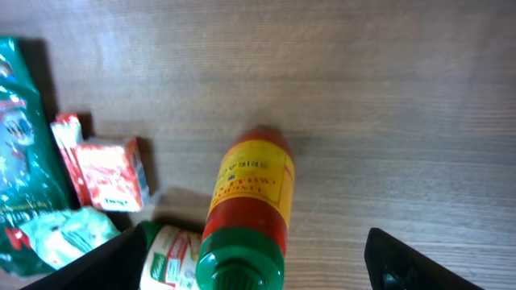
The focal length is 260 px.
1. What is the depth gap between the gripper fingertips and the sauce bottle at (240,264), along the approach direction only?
0.3 inches.
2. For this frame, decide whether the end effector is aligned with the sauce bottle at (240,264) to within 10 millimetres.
No.
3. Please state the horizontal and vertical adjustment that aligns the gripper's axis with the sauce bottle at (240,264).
0.2 inches to the left; 0.9 inches down.
